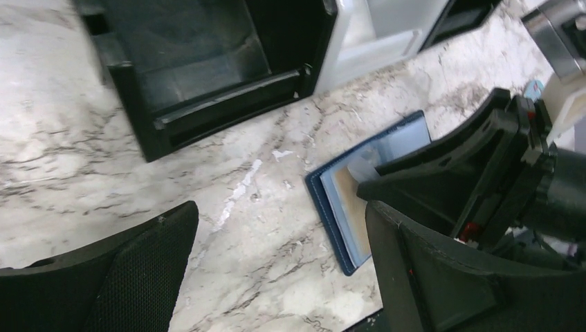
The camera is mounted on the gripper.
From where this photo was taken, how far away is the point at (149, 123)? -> It's 0.143 m away.
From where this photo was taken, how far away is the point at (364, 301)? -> It's 0.292 m away.
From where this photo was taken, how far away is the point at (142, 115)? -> It's 0.138 m away.
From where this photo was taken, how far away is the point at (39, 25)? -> It's 0.162 m away.
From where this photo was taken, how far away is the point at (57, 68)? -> It's 0.167 m away.
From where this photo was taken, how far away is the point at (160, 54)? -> It's 0.191 m away.
